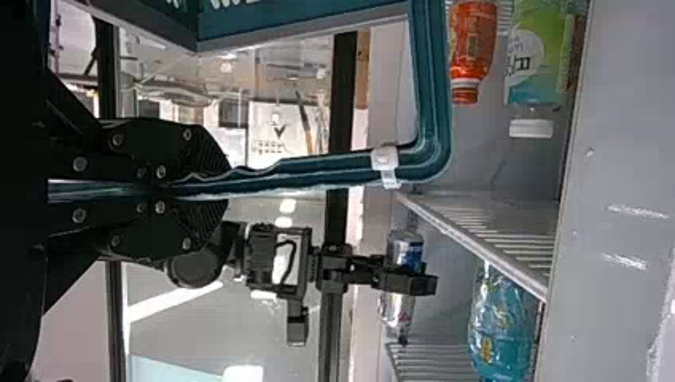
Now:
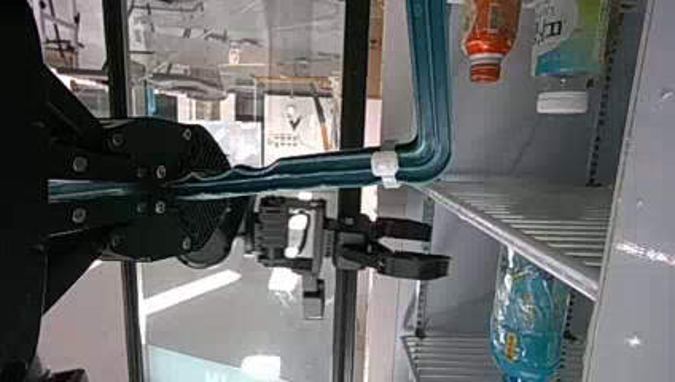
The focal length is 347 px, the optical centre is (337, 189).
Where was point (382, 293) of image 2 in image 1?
[367, 300]
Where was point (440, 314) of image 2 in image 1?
[421, 323]
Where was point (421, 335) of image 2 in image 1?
[404, 341]
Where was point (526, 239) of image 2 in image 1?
[498, 253]
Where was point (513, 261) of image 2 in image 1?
[488, 272]
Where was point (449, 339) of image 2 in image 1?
[429, 346]
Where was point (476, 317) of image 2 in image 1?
[455, 325]
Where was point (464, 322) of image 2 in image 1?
[443, 329]
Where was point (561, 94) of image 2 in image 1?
[530, 121]
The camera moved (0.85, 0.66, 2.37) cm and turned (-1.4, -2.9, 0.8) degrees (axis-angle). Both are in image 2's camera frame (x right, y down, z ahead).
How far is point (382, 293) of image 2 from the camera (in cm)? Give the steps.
Match in image 1: (367, 300)
Lens distortion: small
With the camera's turn undone = (367, 300) rotated by (1.4, 2.9, -0.8) degrees = (386, 291)
Parallax in x = 386 − 382 = 4 px, too small to triangulate
Depth ≈ 61.7 cm
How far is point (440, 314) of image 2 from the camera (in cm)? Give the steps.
Match in image 1: (421, 323)
Lens distortion: small
With the camera's turn undone = (421, 323) rotated by (1.4, 2.9, -0.8) degrees = (441, 314)
Parallax in x = 441 − 440 = 1 px, too small to triangulate
Depth ≈ 62.3 cm
